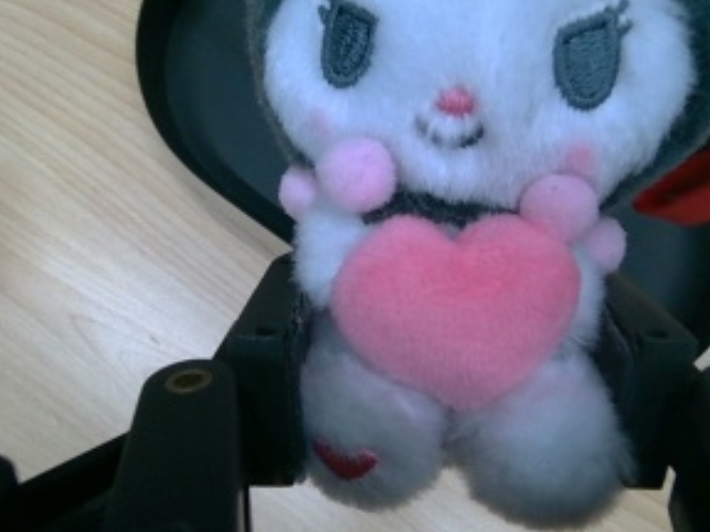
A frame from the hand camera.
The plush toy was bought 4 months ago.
the depth at the surface at (420, 424)? -> 0.070 m
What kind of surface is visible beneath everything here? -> A light wood-grain surface
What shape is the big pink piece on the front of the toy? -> It is shaped like a heart.
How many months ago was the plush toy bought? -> 4 months ago
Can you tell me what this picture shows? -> A fluffy white and dark plush toy holding a pink heart sits between black gripper jaws, with a dark tray-like object behind it on a pale wood-grain surface.
Along the viewing direction, how far away is the small plush toy located at (452, 282)? -> 0.067 m
